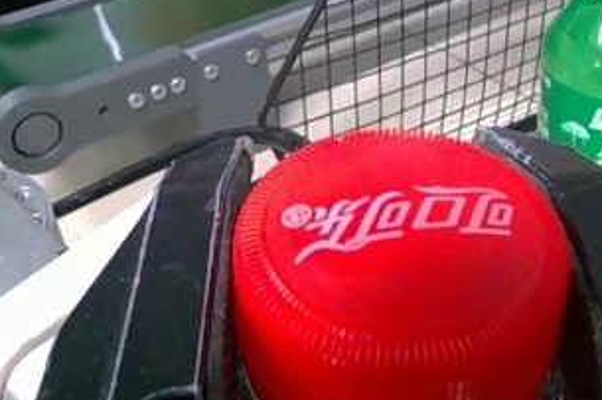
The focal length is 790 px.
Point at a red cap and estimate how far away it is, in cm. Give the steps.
Location: (403, 270)
Edge pixels: (235, 304), (565, 304)
Size in pixels = 565 - 235 = 330 px
Actual size ≈ 2.8 cm
Depth = focal length × actual size / size in pixels = 790 × 2.8 / 330 = 6.7 cm
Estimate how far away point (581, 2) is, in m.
0.265
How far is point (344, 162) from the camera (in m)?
0.076
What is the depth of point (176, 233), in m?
0.072
